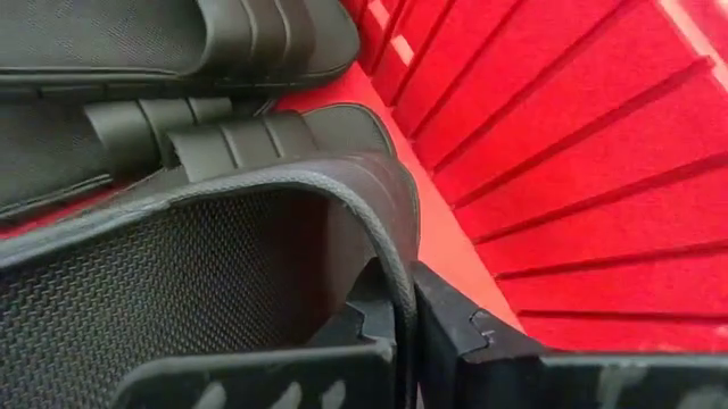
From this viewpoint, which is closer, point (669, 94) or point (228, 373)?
point (228, 373)

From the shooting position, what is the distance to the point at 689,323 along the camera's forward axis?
0.17m

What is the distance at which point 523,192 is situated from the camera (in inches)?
8.73

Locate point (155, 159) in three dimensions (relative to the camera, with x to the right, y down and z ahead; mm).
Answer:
(-118, -27, 204)

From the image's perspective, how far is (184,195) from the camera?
0.08 metres

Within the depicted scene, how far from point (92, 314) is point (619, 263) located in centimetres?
22.5

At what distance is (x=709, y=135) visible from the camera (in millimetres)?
132

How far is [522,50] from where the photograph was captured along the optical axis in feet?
0.58

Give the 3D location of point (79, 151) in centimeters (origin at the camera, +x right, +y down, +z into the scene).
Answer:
(-16.3, -3.2, 20.6)

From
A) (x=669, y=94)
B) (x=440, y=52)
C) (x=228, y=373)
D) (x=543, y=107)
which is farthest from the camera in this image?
(x=440, y=52)

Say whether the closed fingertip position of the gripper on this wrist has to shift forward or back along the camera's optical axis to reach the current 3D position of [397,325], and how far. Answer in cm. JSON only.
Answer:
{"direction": "back", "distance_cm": 3.4}

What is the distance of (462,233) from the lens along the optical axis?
28.6 cm

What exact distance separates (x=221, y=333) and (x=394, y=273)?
75mm

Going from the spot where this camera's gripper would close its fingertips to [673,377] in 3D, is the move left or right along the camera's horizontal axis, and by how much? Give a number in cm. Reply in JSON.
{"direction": "right", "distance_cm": 1.9}

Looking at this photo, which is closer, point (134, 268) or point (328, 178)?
point (328, 178)

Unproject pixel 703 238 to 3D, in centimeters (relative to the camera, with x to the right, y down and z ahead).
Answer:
(13.9, 1.2, 15.1)

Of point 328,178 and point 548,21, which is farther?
point 548,21

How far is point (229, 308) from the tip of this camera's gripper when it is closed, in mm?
60

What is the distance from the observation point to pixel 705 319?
16.5 centimetres

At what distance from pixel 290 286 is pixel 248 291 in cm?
1.6

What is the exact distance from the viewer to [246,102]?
0.23 meters

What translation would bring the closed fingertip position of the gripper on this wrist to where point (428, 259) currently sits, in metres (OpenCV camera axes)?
(0.034, 0.018, 0.159)

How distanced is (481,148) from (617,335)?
5.32 inches

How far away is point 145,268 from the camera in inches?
4.21

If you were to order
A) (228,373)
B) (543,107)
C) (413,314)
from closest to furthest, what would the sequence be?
(228,373)
(413,314)
(543,107)

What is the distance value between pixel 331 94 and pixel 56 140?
176 mm

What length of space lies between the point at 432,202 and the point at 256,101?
0.15 meters
